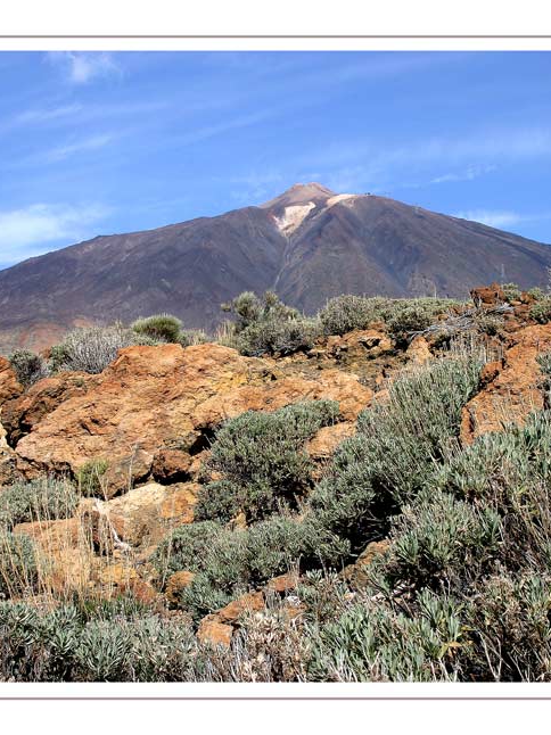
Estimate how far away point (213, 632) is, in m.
2.994
